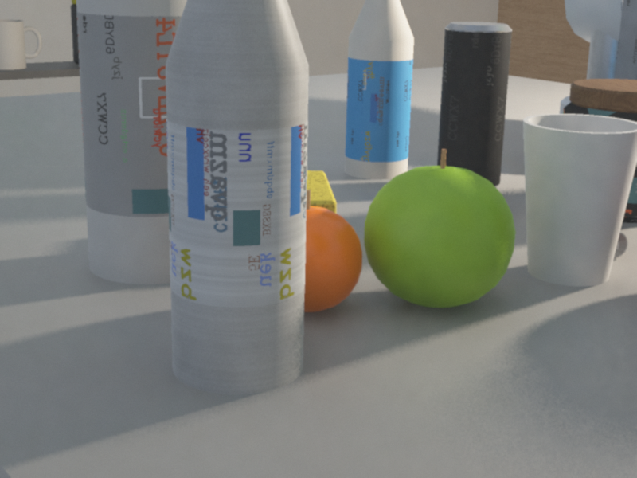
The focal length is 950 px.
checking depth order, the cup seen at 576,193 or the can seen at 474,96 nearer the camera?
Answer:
The cup.
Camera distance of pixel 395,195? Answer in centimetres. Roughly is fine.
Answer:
About 50 cm.
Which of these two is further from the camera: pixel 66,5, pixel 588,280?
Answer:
Pixel 66,5.
